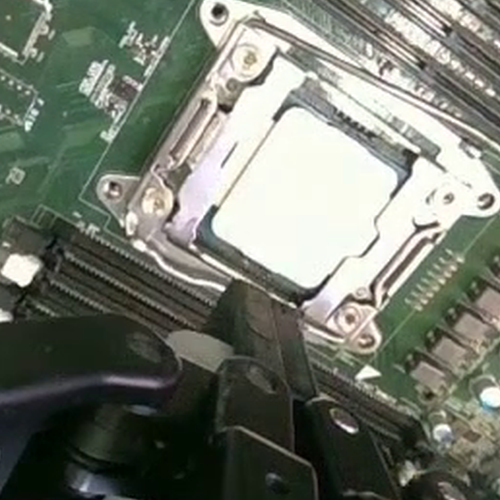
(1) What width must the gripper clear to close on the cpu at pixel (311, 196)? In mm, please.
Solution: Around 44 mm across.
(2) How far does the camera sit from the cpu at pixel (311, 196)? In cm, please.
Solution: Around 21.9 cm.
